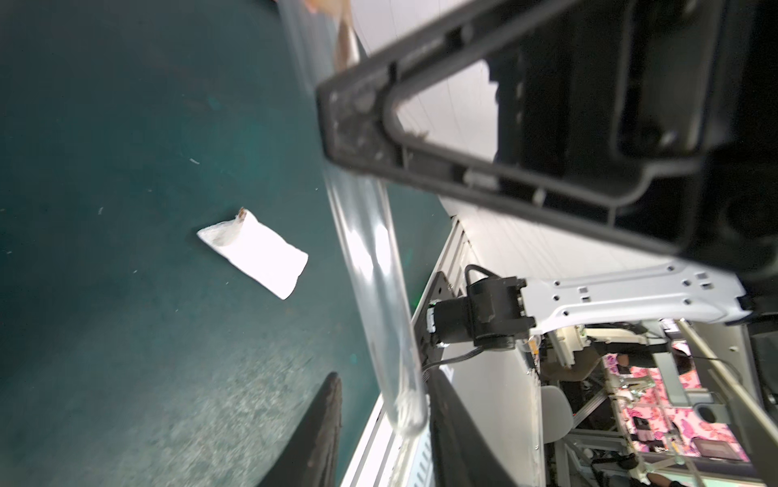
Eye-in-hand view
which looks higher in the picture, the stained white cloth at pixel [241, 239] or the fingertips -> the stained white cloth at pixel [241, 239]
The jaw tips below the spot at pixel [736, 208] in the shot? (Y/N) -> Y
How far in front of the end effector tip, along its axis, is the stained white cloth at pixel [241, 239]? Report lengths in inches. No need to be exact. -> around 6 in
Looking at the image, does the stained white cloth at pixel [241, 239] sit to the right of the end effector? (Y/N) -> N
